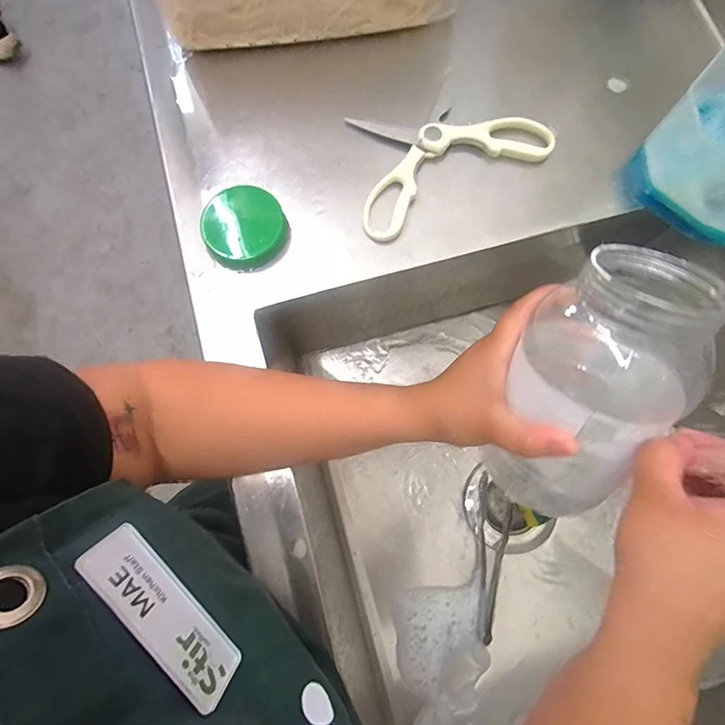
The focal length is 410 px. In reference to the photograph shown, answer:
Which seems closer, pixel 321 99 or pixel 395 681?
pixel 321 99

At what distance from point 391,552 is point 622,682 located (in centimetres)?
34.1

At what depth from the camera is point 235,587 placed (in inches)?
7.84

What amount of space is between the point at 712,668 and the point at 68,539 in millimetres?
689

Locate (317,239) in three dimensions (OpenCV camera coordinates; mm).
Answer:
(-40, -109, 367)

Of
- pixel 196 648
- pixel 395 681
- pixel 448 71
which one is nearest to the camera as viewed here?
pixel 196 648

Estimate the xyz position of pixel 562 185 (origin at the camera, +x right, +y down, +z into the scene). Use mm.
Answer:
(183, -162, 375)

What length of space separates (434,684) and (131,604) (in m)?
0.455

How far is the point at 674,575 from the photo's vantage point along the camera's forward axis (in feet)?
0.607

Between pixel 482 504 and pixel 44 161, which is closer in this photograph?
pixel 482 504

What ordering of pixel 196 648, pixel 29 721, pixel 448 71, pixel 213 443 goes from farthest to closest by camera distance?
pixel 448 71
pixel 213 443
pixel 196 648
pixel 29 721

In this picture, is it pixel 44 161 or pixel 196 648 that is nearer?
pixel 196 648

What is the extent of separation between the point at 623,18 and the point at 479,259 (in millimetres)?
331

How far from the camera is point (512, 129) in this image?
1.237ft

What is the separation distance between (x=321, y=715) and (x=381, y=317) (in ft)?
1.271

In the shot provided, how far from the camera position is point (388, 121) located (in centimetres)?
39.3

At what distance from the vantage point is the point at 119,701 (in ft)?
0.458

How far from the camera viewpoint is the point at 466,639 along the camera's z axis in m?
0.480

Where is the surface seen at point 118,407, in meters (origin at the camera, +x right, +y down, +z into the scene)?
(-0.141, 0.026, 0.238)

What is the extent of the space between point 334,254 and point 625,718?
1.118ft

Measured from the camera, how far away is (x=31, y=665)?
0.130 m

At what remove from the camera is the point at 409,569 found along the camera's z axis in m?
0.501

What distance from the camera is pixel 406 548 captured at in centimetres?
50.6
